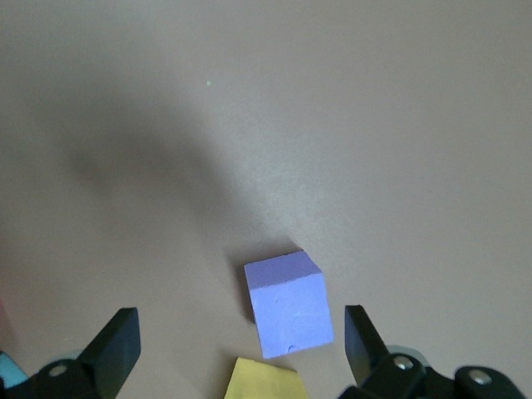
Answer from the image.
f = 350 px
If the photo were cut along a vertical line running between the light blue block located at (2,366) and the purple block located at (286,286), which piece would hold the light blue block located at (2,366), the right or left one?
left
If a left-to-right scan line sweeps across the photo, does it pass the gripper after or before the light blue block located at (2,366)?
after
